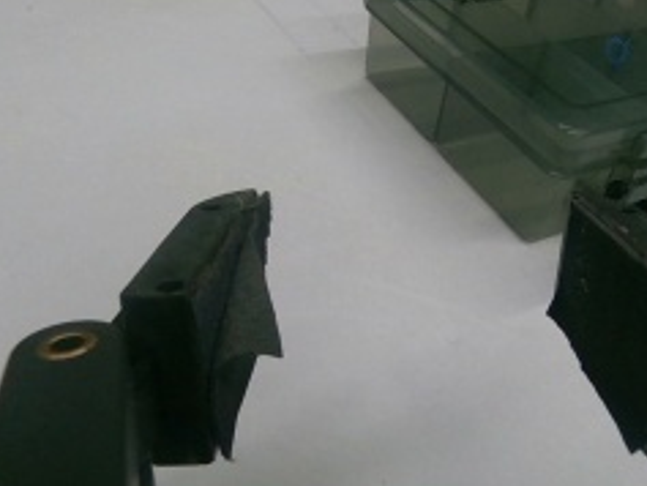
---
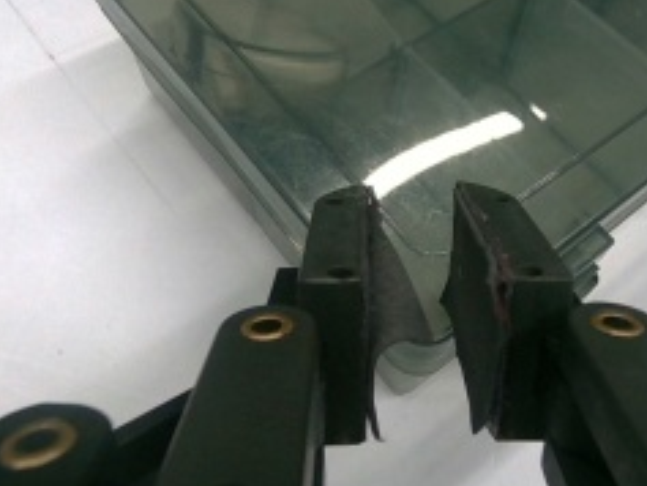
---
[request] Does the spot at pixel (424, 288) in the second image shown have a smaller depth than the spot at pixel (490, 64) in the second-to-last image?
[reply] Yes
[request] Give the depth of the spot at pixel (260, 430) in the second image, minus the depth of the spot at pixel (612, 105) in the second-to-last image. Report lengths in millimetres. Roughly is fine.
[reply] -131 millimeters
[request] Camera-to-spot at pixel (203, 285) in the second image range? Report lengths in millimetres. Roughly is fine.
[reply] 165 millimeters
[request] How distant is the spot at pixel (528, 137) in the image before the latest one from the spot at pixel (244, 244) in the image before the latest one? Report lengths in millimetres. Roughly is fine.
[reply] 124 millimeters
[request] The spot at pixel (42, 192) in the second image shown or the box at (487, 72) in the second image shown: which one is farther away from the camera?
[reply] The spot at pixel (42, 192) in the second image shown
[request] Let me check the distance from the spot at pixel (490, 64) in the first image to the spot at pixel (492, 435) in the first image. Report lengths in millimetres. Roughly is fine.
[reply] 126 millimeters
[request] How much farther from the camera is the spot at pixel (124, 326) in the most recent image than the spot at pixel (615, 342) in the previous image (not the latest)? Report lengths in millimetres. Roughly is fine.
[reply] 71 millimeters
